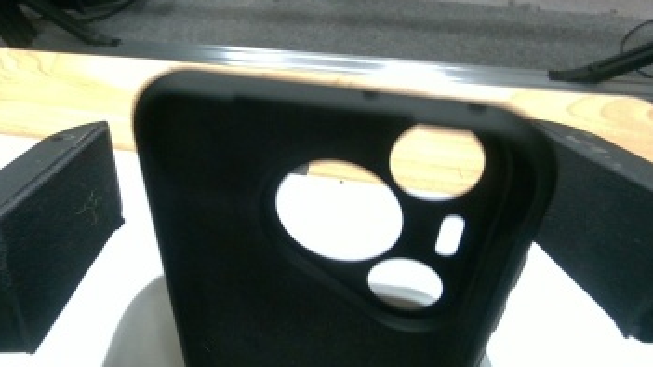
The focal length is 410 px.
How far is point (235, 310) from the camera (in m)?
0.106
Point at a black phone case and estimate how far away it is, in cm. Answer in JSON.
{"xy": [278, 306], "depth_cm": 10.4}
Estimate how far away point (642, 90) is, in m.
1.069
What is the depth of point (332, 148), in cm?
7.5
